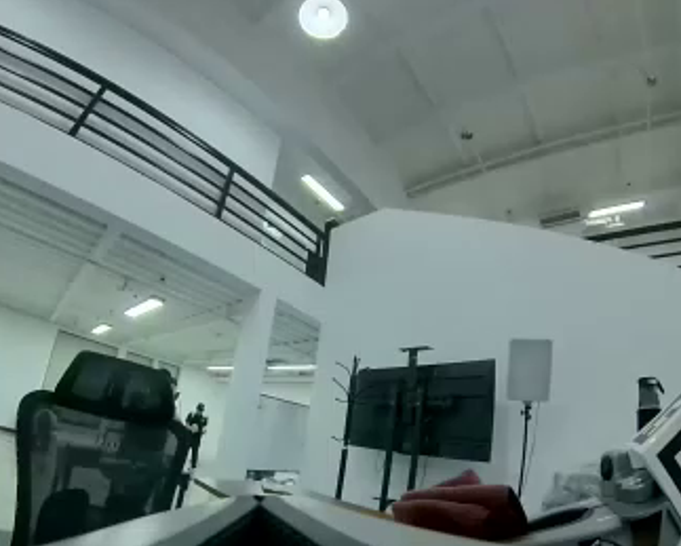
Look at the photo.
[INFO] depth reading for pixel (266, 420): 10.9 feet
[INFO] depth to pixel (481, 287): 9.4 feet
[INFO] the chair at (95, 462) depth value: 1.9 feet
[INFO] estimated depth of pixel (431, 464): 6.9 feet
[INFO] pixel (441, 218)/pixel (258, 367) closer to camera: pixel (258, 367)
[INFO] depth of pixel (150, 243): 7.8 feet
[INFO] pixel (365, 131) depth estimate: 18.9 feet
